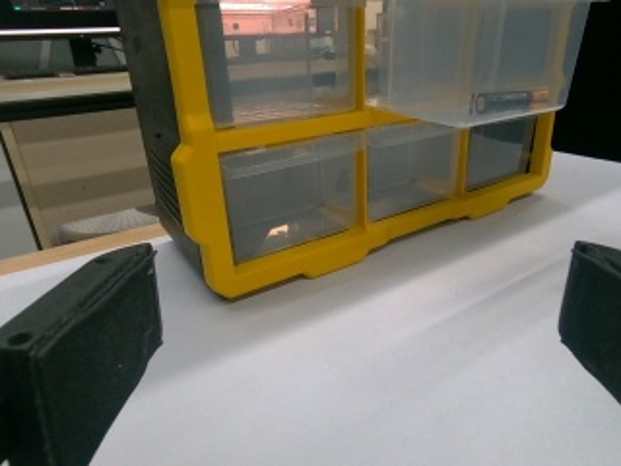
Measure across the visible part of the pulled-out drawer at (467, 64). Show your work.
Real size ≈ 13.7 cm
Edges: (379, 64), (575, 64)
Apparent size = 575 − 379 = 196 px
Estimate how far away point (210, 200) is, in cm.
26.4
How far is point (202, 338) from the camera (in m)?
0.27
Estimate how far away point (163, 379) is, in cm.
23.9
